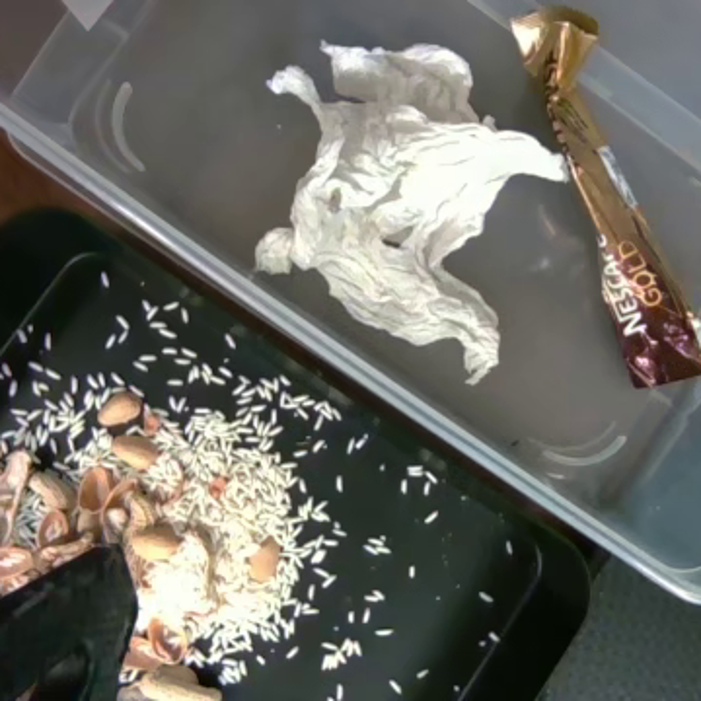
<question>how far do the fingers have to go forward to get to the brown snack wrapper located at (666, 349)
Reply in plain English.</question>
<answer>Along where the gripper points, the separation between its tips and the brown snack wrapper located at (666, 349) is 174mm.</answer>
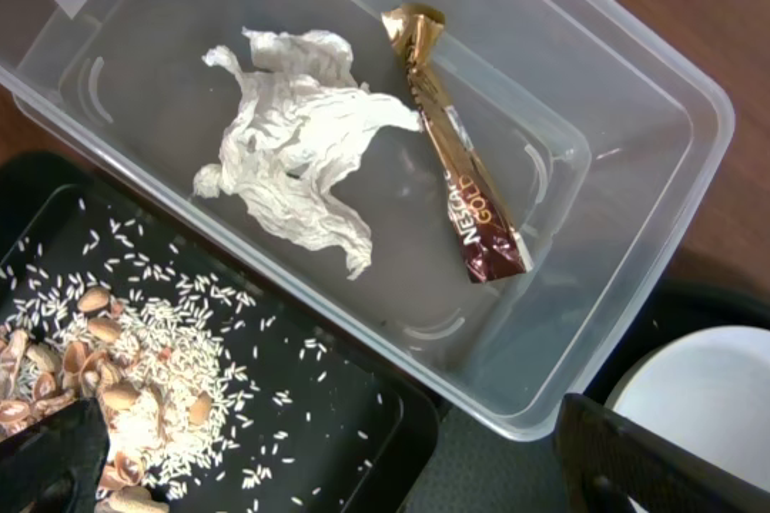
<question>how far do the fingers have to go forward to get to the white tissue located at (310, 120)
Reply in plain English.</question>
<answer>Along where the gripper points, the separation between its tips and the white tissue located at (310, 120) is 179mm.</answer>
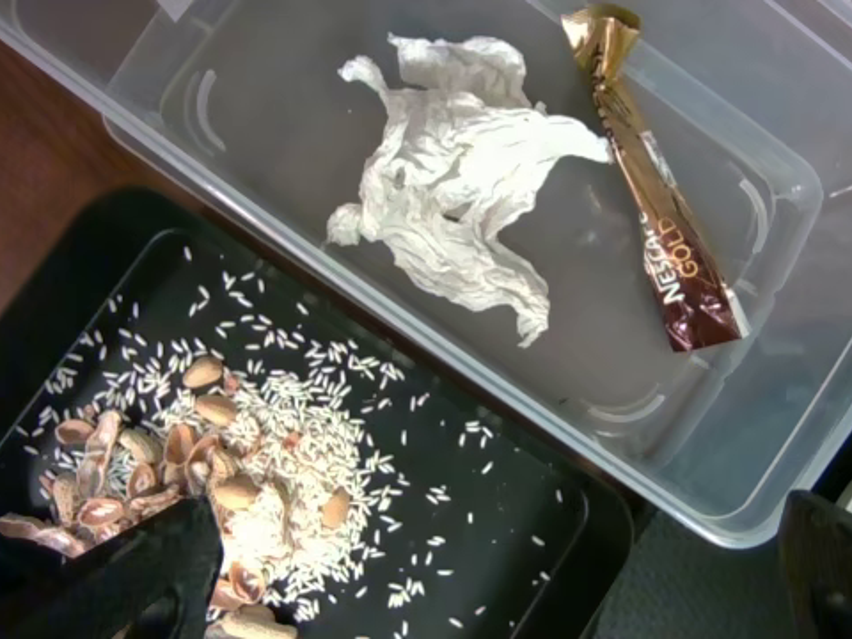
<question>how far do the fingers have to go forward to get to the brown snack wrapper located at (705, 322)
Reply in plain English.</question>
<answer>Along where the gripper points, the separation between its tips and the brown snack wrapper located at (705, 322) is 172mm.</answer>
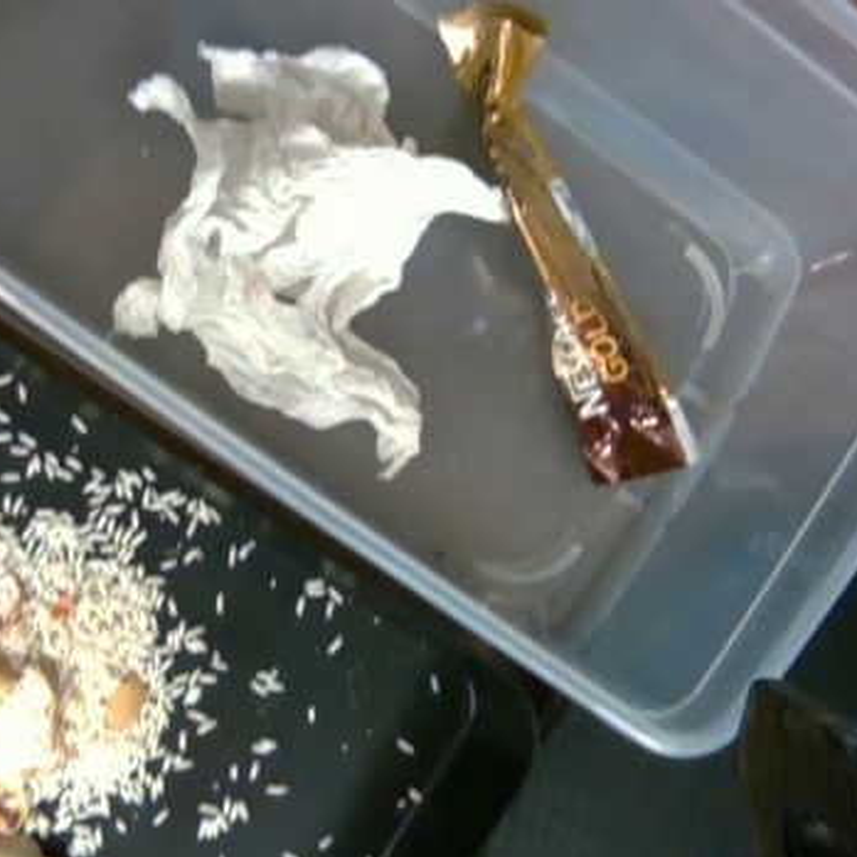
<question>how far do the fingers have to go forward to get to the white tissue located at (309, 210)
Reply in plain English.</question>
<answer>Along where the gripper points, the separation between its tips and the white tissue located at (309, 210) is 179mm.</answer>
